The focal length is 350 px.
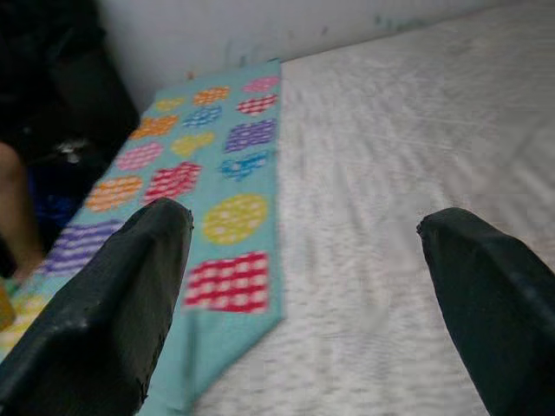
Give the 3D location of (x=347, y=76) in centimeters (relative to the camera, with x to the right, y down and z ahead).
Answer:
(20.1, -37.1, 101.4)

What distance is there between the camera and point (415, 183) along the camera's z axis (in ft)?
1.920

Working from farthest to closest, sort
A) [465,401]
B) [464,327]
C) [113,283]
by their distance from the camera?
1. [465,401]
2. [464,327]
3. [113,283]

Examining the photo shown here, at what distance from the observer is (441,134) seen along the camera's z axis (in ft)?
2.217

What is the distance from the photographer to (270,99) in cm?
101.3

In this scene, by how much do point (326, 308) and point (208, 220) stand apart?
0.291 meters

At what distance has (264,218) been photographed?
0.610 m

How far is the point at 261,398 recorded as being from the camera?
38.0 centimetres

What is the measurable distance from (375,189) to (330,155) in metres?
0.150

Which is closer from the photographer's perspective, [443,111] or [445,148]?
[445,148]

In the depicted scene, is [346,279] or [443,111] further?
[443,111]

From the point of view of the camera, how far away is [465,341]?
8.3cm

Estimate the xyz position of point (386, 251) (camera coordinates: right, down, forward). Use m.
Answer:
(0.152, 0.064, 0.492)

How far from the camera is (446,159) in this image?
61.4cm

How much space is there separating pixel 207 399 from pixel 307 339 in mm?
130

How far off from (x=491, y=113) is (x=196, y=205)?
0.607 m

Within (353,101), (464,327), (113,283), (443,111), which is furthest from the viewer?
(353,101)

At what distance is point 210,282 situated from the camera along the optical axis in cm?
52.6

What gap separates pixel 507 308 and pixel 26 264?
1.267 metres

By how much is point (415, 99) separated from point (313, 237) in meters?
0.472

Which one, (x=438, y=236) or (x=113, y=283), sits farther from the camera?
(x=438, y=236)

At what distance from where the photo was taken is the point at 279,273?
0.509 metres

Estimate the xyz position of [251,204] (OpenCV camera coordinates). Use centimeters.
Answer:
(-4.8, -0.1, 65.0)
